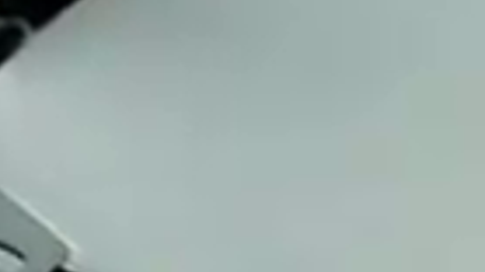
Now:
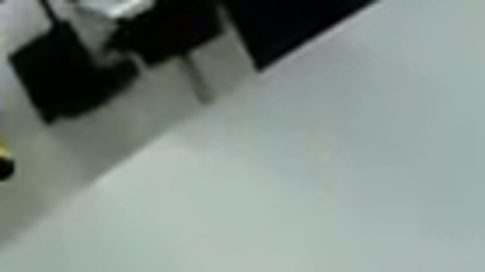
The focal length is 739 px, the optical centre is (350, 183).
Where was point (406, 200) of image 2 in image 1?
[222, 72]
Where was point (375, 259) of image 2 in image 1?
[189, 134]
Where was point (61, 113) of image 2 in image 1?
out of view
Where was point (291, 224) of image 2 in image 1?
[115, 119]
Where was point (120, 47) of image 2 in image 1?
[3, 13]
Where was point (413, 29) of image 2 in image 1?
out of view
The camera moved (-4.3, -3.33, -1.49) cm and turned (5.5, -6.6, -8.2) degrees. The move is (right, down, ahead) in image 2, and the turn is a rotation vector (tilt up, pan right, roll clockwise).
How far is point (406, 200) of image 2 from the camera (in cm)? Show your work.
In image 1: (222, 72)
Lens distortion: small
Corrected for the turn = (222, 72) rotated by (-5.5, 6.6, 8.2) degrees = (321, 134)
Parallax in x = 321 - 406 = -85 px
Pixels from centre = 321 - 350 = -29 px
Depth = (focal length · move right - pixels from centre · move ahead) / parallax = (739 · (-4.3) - (-29) · (-1.49)) / (-85) = (-3177.7 - 43.21) / (-85) = -3220.91 / (-85) = 37.9 cm
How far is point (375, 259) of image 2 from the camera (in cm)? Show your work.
In image 1: (189, 134)
Lens distortion: small
Corrected for the turn = (189, 134) rotated by (-5.5, 6.6, 8.2) degrees = (280, 189)
Parallax in x = 280 - 375 = -95 px
Pixels from centre = 280 - 350 = -70 px
Depth = (focal length · move right - pixels from centre · move ahead) / parallax = (739 · (-4.3) - (-70) · (-1.49)) / (-95) = (-3177.7 - 104.3) / (-95) = -3282 / (-95) = 34.5 cm
